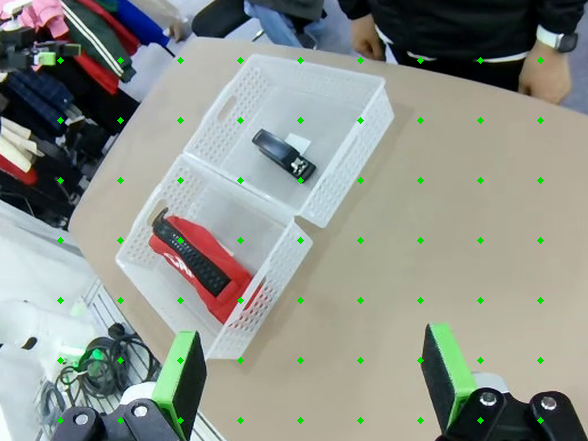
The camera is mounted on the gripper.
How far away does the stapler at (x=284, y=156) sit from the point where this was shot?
59.9cm
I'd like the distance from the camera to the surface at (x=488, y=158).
46.5cm
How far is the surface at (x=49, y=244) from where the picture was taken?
195.8cm
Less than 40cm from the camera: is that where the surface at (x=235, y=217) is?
Nope
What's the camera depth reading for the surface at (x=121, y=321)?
91.5cm
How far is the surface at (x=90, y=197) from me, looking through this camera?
95.1cm
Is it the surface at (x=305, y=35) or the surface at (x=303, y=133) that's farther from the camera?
The surface at (x=305, y=35)
